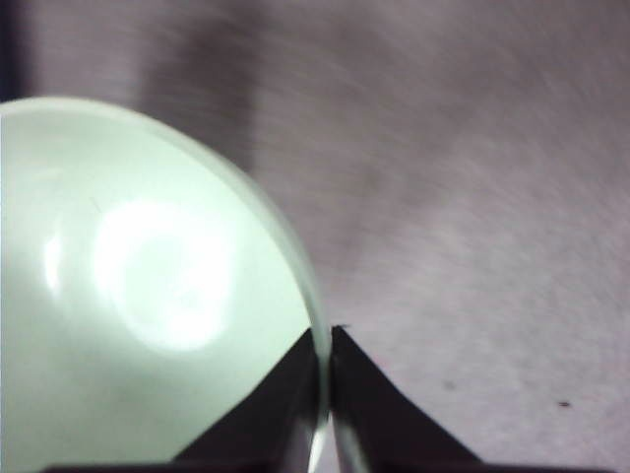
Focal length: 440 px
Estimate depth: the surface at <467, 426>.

The surface at <467, 426> sits about 21.8 cm away.

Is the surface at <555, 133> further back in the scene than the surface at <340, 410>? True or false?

True

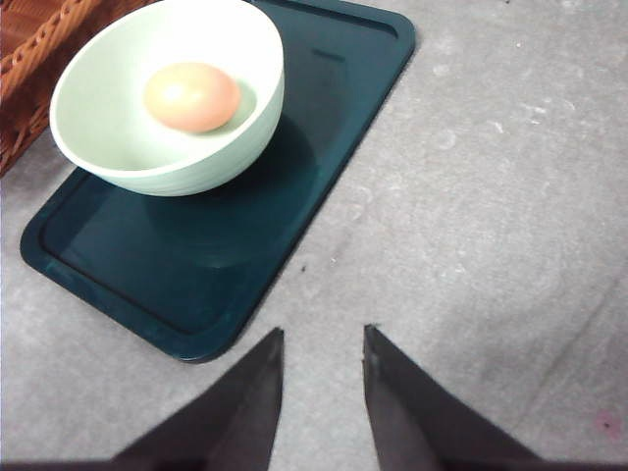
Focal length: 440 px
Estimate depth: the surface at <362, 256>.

The surface at <362, 256> sits about 24.4 cm away.

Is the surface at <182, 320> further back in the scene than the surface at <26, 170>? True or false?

False

